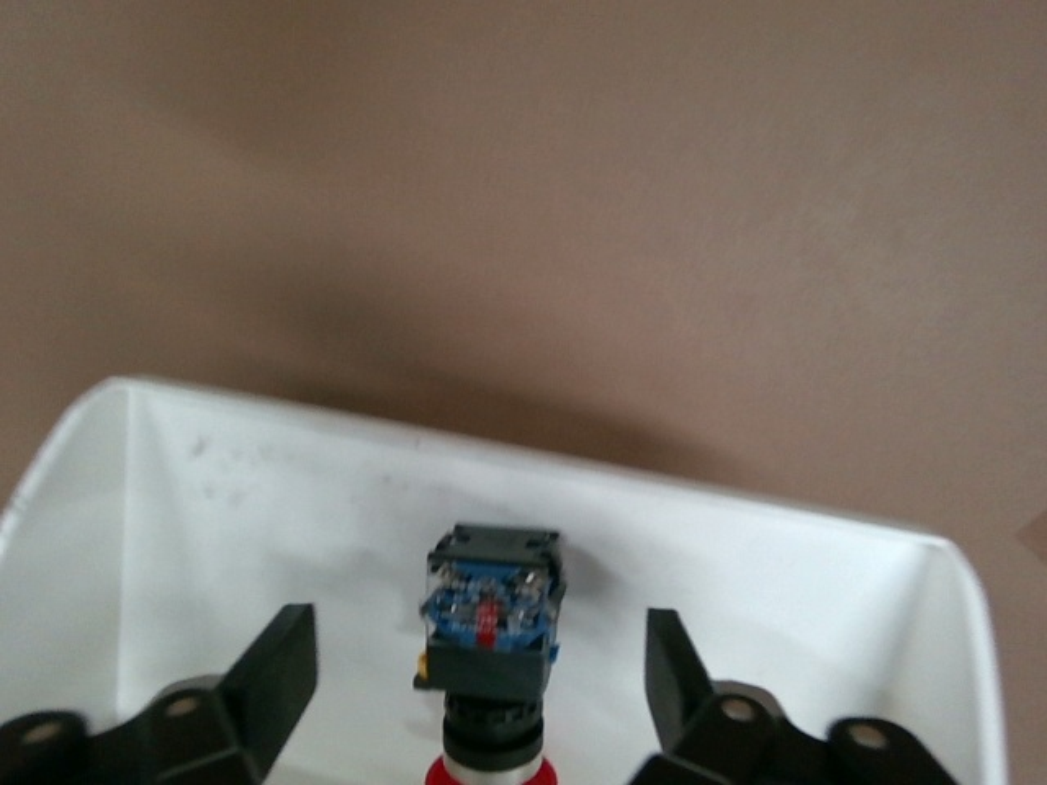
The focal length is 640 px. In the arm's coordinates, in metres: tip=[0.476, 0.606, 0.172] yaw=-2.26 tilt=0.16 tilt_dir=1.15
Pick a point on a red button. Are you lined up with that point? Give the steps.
Red button: at (491, 632)
Where the gripper would land: (494, 604)
Error right in the picture ≈ 0.000 m
Error up in the picture ≈ -0.006 m
Picture right, in the arm's axes = (cos(yaw), sin(yaw)) = (cos(-2.26), sin(-2.26)) = (-0.636, -0.772)
Picture up, in the arm's axes = (-sin(yaw), cos(yaw)) = (0.772, -0.636)
Move = error right × picture right + error up × picture up = 0.000 × (-0.636, -0.772) + (-0.006) × (0.772, -0.636) = (-0.005, 0.004) m
Goal = tip + move = (0.476, 0.606) + (-0.005, 0.004) = (0.471, 0.610) m
Length of the move = √((-0.005)² + 0.004²) = 0.006 m
Lined up (within 0.02 m)? 0.006 < 0.02, so yes
